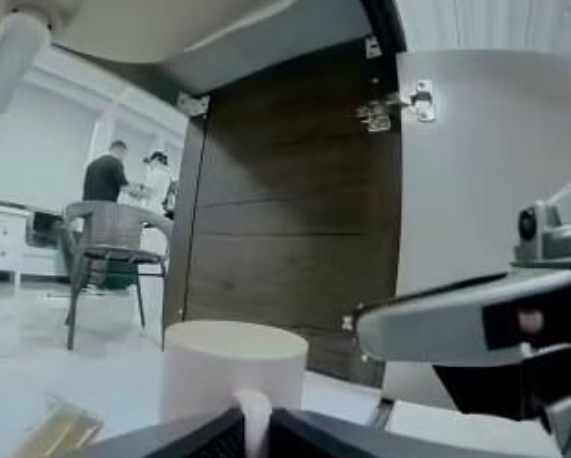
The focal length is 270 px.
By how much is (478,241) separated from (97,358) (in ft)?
3.47

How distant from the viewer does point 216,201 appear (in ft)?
1.67

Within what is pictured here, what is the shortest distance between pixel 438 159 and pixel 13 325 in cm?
158.7

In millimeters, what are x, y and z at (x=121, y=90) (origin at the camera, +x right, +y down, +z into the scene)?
(-2274, -2101, 3457)

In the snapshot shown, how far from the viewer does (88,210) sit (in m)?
1.17

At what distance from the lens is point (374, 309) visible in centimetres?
13.1

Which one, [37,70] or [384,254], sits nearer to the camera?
[384,254]

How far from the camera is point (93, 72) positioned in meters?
3.06

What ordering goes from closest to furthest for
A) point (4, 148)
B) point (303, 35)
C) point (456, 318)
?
1. point (456, 318)
2. point (303, 35)
3. point (4, 148)

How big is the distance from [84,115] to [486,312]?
463.2 centimetres

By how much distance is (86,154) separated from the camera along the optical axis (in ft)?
10.98

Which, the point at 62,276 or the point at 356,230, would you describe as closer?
the point at 356,230

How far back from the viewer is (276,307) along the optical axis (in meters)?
0.41

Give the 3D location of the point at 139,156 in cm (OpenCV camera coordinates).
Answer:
(-231.4, -125.7, 410.7)

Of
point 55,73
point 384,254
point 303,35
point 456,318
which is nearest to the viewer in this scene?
point 456,318

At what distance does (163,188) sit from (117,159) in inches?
22.53

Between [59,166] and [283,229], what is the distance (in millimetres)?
4023

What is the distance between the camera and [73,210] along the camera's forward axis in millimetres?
1078

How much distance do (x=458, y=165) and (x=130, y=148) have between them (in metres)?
4.66

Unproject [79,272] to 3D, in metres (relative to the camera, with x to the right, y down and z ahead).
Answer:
(-0.777, 0.143, 0.863)

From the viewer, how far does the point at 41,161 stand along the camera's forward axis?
2760 mm

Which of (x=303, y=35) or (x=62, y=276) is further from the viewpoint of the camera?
(x=62, y=276)

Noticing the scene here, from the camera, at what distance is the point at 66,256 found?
256.7 centimetres
